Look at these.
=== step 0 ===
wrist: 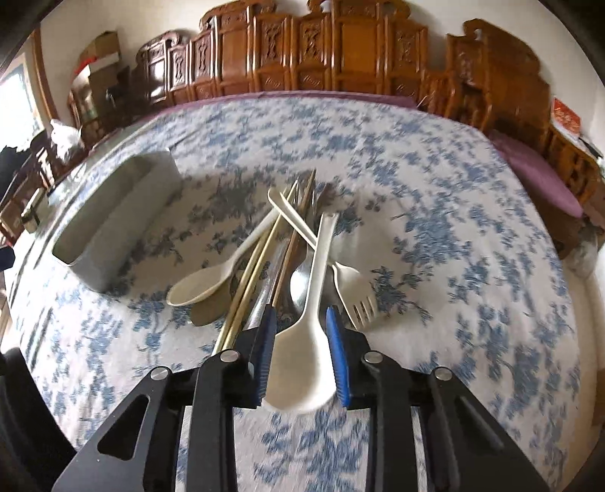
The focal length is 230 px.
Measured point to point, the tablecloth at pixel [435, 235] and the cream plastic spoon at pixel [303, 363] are 178 mm apart.
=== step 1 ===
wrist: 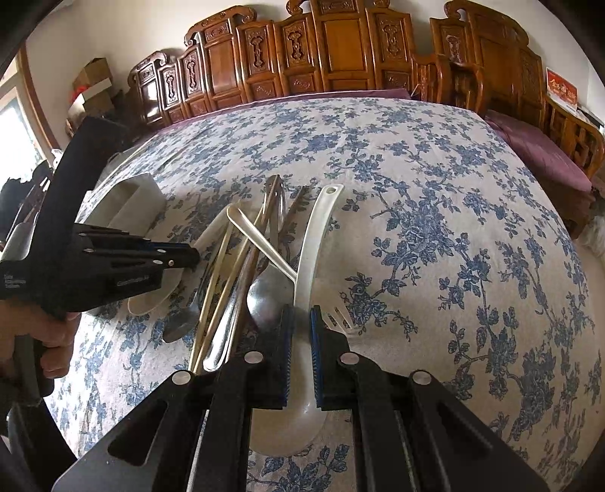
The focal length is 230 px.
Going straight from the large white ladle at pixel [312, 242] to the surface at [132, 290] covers 108 mm.
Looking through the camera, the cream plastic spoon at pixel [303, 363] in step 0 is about 133 mm away.
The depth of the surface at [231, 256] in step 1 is 206 mm.
